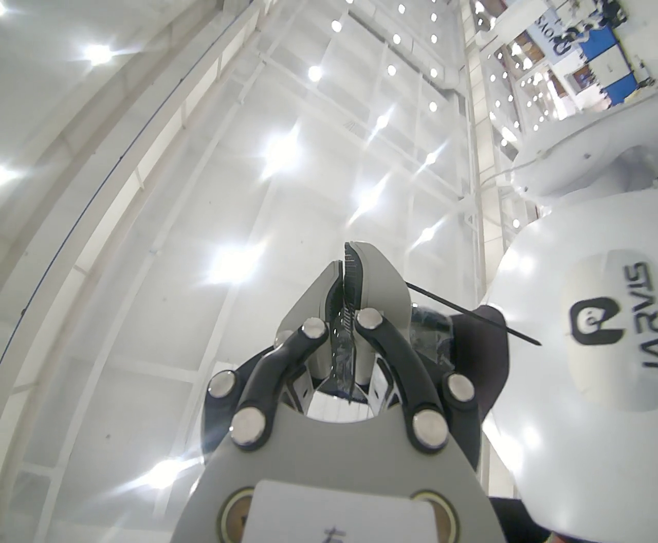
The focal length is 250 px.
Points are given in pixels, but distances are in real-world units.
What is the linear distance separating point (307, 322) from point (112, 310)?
4.589 m

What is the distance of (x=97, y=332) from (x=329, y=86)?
215.52 inches

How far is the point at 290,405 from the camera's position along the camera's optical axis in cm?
7.6

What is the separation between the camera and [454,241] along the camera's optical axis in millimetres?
4826

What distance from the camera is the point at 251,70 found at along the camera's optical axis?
3979mm

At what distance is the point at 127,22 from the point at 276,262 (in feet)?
12.405

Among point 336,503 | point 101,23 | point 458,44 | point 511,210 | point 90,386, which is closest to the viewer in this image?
point 336,503

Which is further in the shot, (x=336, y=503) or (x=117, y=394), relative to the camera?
(x=117, y=394)

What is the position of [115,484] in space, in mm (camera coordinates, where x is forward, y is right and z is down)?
(2811, -2997, 2989)

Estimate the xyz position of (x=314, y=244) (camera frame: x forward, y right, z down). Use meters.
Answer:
(4.155, -0.386, -0.259)

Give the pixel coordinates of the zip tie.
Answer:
[436, 297]

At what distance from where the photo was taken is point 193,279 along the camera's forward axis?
3.619 metres

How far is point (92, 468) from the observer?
2.752 metres

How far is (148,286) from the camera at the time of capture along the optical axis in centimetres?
342.4

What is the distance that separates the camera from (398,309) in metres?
0.101

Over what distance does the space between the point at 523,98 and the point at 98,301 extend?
330.86 inches

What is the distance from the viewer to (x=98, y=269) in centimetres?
325.5

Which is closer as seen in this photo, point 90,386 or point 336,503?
point 336,503
